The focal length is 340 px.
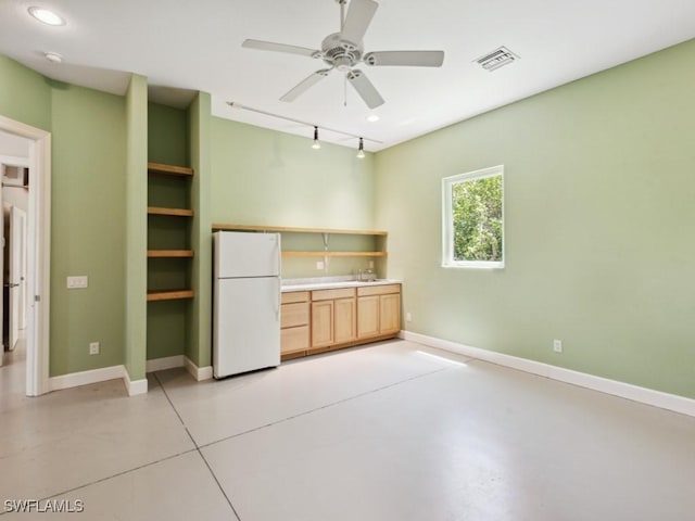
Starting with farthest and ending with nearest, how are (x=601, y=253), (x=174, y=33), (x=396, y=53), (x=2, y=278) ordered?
1. (x=2, y=278)
2. (x=601, y=253)
3. (x=174, y=33)
4. (x=396, y=53)

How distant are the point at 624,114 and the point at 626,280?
153 cm

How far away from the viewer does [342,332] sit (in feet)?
15.6

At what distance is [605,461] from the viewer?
86.1 inches

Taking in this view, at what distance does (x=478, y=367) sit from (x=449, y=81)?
10.4 feet

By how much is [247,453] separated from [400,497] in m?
1.06

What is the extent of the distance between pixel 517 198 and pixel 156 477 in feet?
13.8

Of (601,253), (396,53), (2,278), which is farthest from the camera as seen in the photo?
(2,278)

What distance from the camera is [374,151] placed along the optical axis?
5.89m

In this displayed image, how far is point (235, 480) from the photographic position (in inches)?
79.6

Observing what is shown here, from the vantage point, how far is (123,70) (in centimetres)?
325

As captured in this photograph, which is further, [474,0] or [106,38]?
[106,38]

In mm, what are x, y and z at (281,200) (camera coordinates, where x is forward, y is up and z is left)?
(4945, 872, 951)

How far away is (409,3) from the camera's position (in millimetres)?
2385

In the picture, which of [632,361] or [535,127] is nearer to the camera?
[632,361]

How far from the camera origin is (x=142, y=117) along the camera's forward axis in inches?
133

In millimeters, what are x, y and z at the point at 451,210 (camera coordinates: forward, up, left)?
(4852, 717, -1472)

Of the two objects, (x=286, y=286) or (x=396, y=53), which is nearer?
(x=396, y=53)

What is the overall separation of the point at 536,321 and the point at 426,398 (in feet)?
5.30

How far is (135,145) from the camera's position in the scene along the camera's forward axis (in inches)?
131

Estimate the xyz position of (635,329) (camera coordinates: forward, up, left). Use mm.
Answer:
(3090, -624, -2607)

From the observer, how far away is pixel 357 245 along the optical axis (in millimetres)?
5770

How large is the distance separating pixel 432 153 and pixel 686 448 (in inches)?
158
